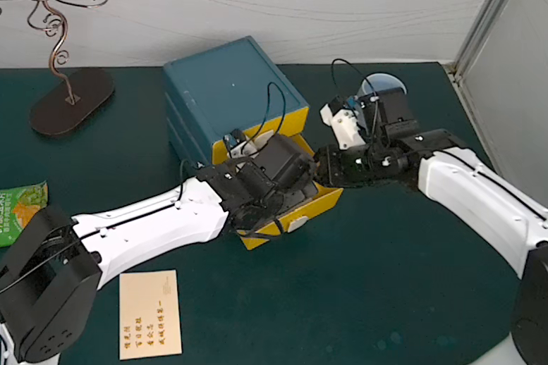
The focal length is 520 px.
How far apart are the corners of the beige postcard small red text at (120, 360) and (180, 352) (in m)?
0.098
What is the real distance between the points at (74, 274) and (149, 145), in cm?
64.5
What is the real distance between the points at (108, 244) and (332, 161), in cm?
42.1
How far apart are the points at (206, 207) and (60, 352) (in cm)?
20.9
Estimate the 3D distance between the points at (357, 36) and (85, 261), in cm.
94.8
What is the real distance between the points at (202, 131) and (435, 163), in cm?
35.9
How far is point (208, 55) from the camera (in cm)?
95.7
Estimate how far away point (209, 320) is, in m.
0.861
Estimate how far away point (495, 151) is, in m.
1.151
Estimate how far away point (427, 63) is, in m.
1.278
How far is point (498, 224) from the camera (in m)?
0.528
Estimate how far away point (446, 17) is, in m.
1.174
